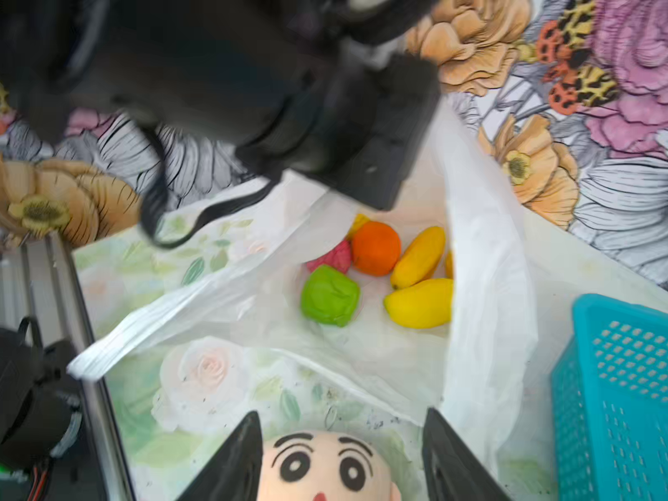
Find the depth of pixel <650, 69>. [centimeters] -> 38.2 centimeters
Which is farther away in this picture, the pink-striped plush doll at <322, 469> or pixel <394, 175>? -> the pink-striped plush doll at <322, 469>
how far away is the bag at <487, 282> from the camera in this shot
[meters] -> 0.185 meters
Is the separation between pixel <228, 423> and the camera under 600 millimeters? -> yes
